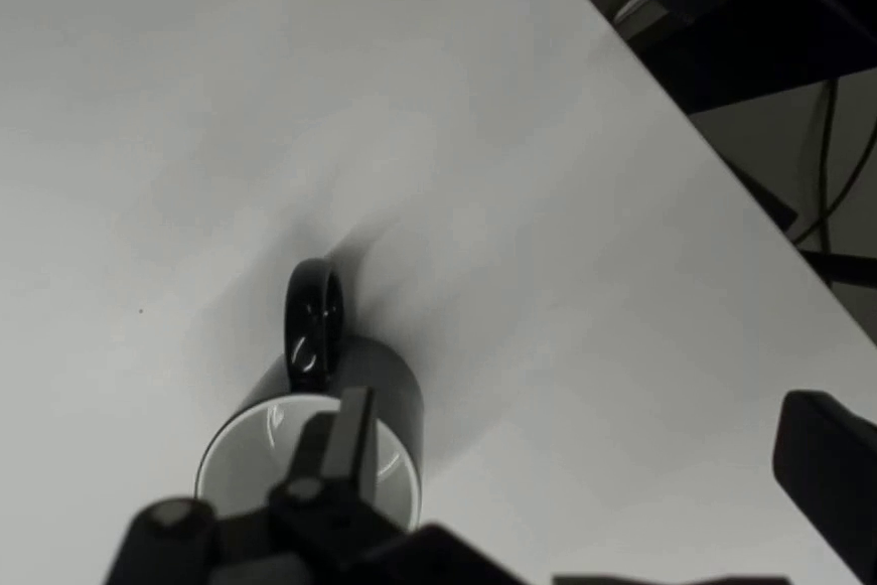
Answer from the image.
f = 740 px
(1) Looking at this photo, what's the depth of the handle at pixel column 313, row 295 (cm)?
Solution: Roughly 27.1 cm from the viewpoint.
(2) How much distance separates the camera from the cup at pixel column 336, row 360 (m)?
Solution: The cup at pixel column 336, row 360 sits about 0.294 m away.
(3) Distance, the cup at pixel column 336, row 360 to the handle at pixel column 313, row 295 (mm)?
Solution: Best guess: 35 mm.
